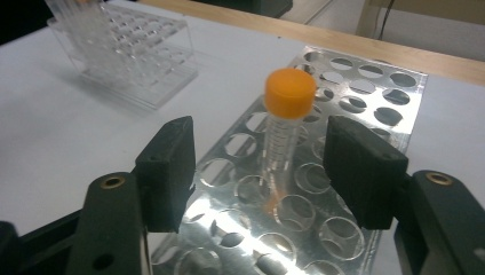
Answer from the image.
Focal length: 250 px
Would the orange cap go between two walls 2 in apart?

Yep.

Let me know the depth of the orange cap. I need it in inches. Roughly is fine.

4 in.

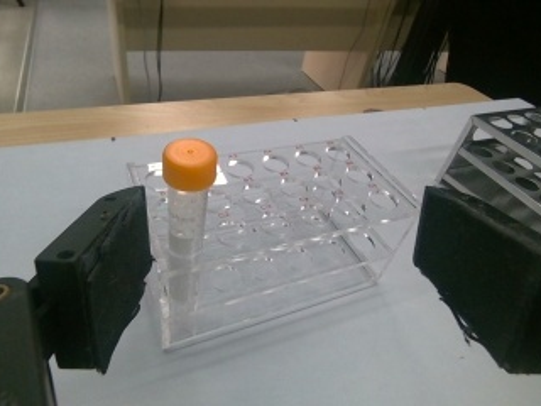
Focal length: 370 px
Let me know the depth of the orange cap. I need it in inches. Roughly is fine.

5 in.

